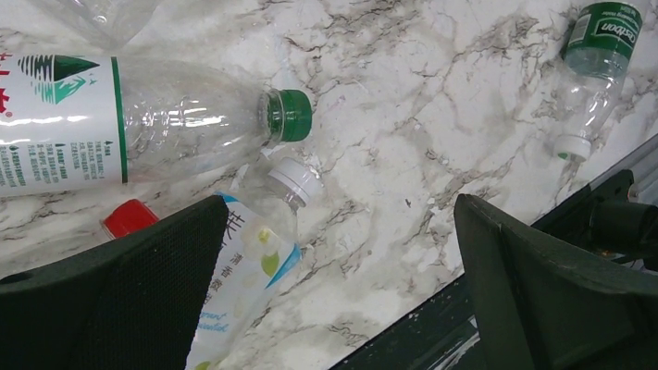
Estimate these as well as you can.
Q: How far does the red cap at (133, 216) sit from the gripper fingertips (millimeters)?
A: Looks like 115 mm.
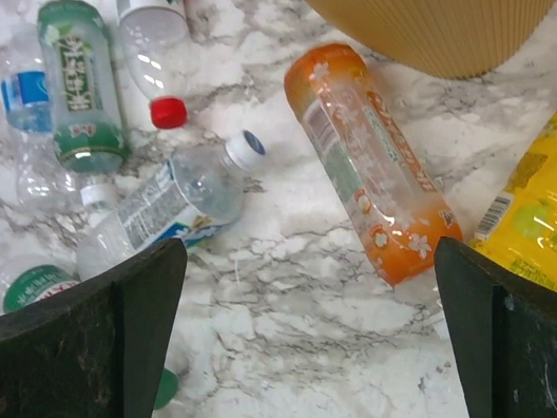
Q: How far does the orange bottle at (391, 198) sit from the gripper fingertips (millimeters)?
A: Looks like 151 mm.
